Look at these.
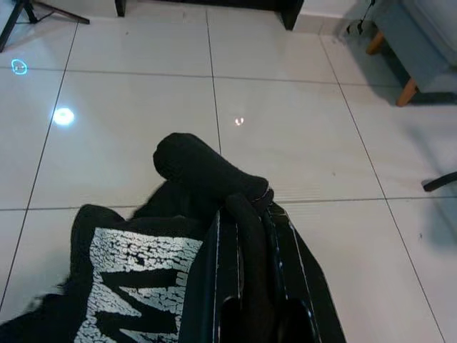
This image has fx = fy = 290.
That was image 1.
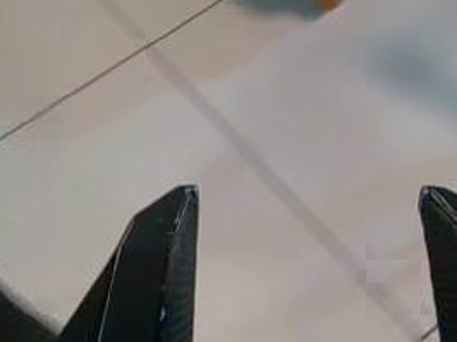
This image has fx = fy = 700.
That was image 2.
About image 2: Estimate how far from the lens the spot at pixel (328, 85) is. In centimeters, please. 92.3 centimeters.
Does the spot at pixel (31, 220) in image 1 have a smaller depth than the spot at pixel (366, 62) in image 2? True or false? True.
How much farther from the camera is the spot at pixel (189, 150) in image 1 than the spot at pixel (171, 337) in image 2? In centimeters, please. 3.3 centimeters.
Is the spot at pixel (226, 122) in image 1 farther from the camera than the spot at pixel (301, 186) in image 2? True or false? True.
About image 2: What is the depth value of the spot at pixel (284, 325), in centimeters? 79.1 centimeters.
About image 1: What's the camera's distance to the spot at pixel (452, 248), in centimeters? 88.7 centimeters.
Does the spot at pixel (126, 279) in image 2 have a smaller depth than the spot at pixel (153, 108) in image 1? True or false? True.
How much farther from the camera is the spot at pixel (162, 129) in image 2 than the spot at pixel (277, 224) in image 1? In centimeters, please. 83.5 centimeters.
